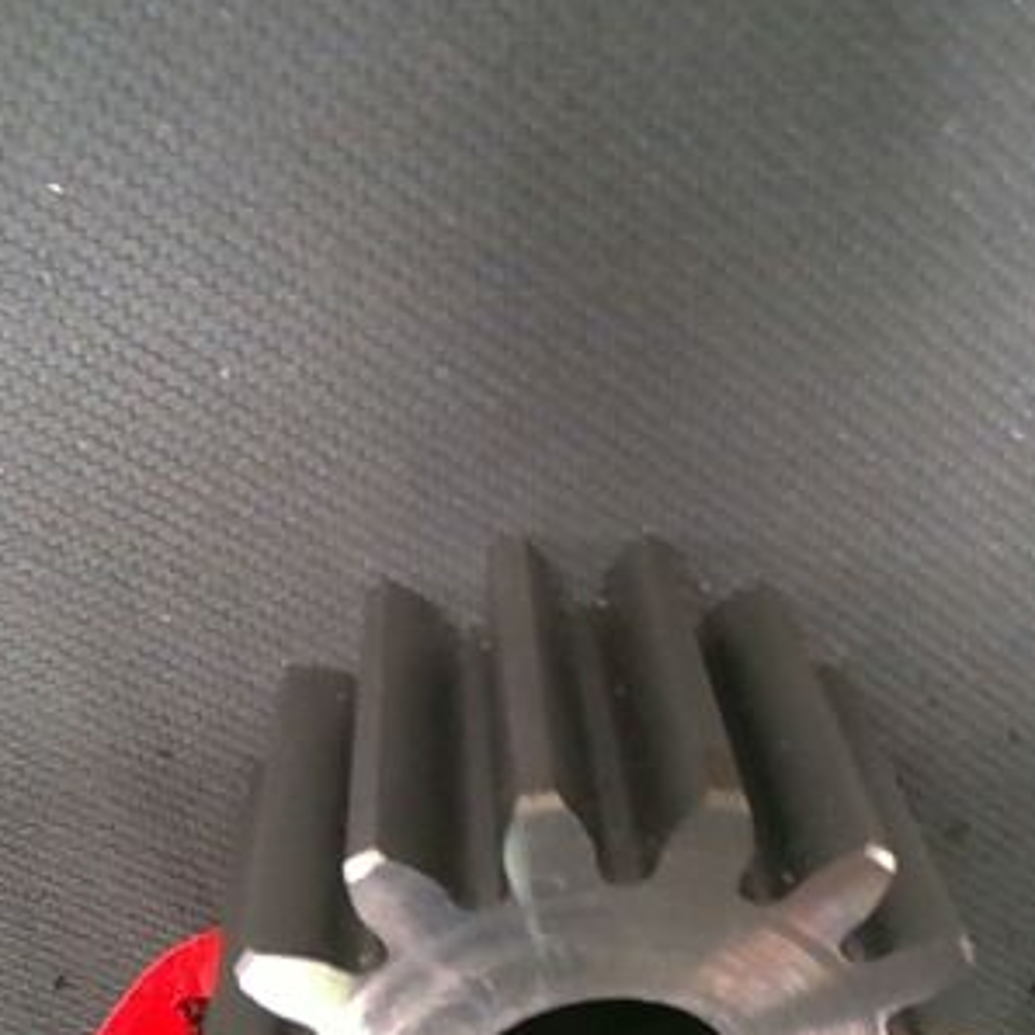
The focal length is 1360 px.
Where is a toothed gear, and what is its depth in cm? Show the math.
Location: (588, 925)
Endpoints: (227, 929), (960, 929)
Apparent size = 960 − 227 = 733 px
Real size ≈ 3.9 cm
Distance = focal length × real size ÷ apparent size = 1360 × 3.9 ÷ 733 = 7.2 cm
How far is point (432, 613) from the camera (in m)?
0.083
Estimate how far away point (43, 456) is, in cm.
7.6
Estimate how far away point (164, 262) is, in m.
0.071
